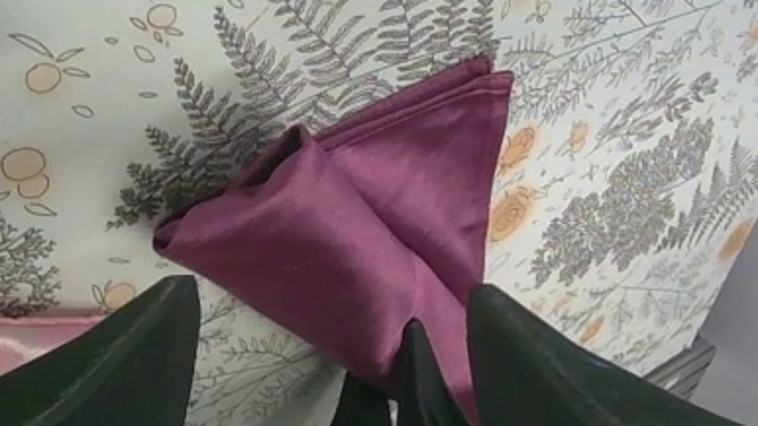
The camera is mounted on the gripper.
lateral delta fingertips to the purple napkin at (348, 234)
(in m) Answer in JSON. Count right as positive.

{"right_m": 0.005}

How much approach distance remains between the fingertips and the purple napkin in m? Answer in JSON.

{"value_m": 0.074}

